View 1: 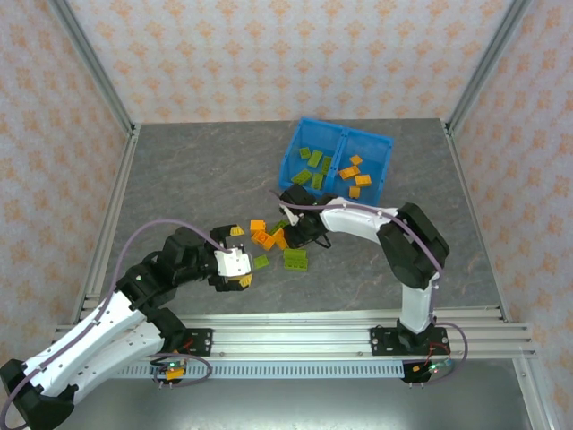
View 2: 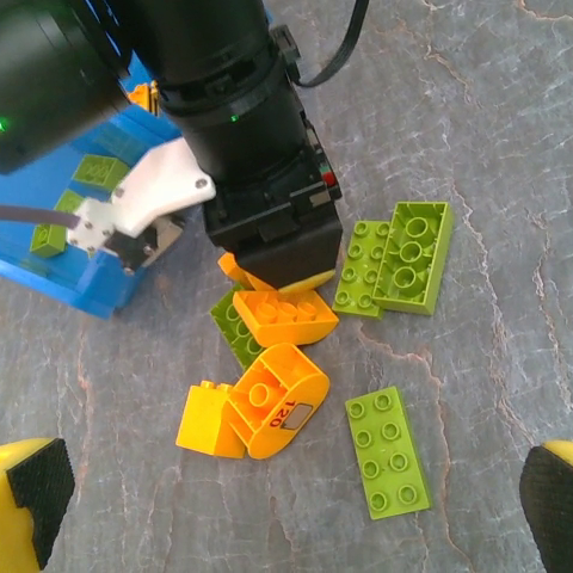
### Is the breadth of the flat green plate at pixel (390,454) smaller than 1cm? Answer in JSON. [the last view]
{"value": false}

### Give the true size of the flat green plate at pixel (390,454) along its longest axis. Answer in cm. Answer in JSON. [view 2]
{"value_cm": 6.4}

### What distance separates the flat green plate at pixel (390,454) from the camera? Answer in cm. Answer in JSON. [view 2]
{"value_cm": 24.9}

